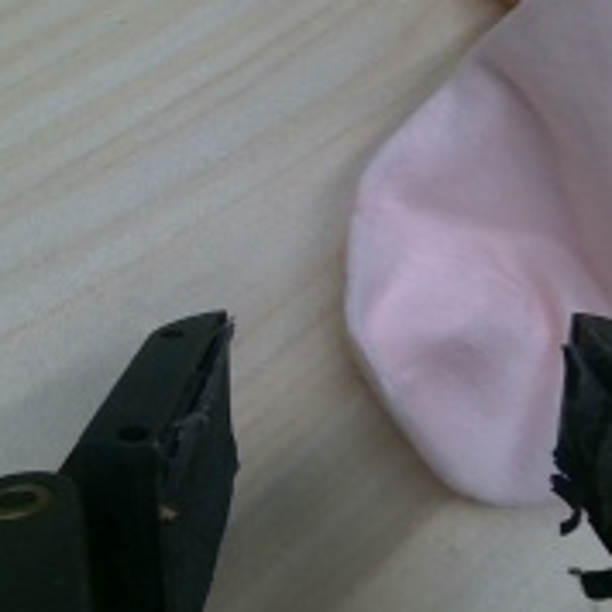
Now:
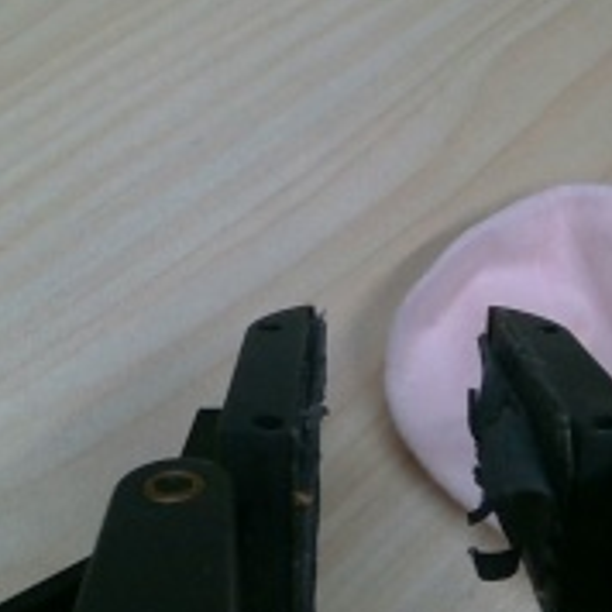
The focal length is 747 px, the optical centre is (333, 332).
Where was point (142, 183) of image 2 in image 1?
[59, 65]
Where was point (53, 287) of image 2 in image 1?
out of view
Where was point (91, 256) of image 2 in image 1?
out of view
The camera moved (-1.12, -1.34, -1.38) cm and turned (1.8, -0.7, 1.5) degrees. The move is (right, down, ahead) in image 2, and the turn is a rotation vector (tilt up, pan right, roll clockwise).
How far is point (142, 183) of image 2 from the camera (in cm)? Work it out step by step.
Match in image 1: (59, 65)
Lens distortion: small
Corrected for the turn = (59, 65) rotated by (-1.8, 0.7, -1.5) degrees = (66, 99)
Parallax in y = 99 - 183 = -84 px
Pixels from centre = 99 - 332 = -233 px
Depth = (focal length * move down - pixels from centre * move ahead) / parallax = (747 * (-1.34) - (-233) * (-1.38)) / (-84) = (-1000.98 - 321.54) / (-84) = -1322.52 / (-84) = 15.7 cm
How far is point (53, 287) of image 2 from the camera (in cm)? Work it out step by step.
Match in image 1: out of view, so can't triangulate
Estimated depth ~ 14.5 cm
